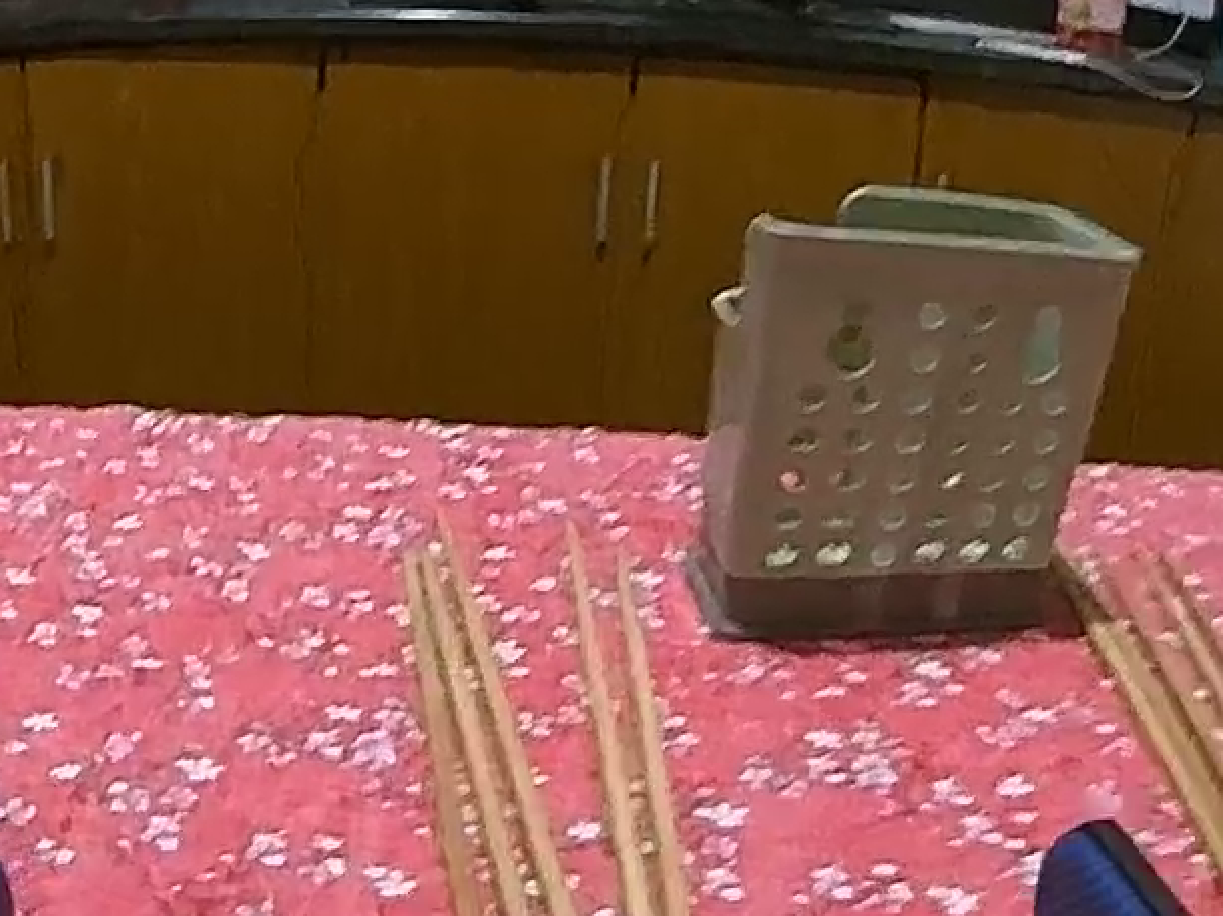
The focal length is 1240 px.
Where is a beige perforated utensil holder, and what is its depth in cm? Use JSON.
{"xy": [910, 354], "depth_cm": 37.6}
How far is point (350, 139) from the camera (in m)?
1.45
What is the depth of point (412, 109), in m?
1.44
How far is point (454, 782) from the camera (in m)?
0.34
